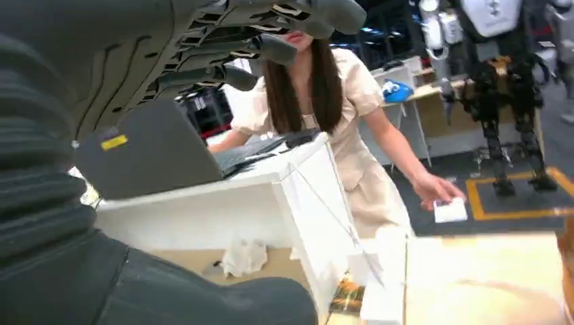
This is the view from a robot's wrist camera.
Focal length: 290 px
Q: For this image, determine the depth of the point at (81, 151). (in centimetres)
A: 50 cm
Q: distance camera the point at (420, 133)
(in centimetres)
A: 242 cm
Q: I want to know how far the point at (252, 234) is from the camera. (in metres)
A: 0.69 m
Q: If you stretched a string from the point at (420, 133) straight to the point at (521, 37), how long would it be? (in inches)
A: 40 in
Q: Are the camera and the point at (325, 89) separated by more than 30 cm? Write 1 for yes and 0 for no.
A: 1
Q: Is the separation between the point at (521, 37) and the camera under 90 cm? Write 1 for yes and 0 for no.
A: 0
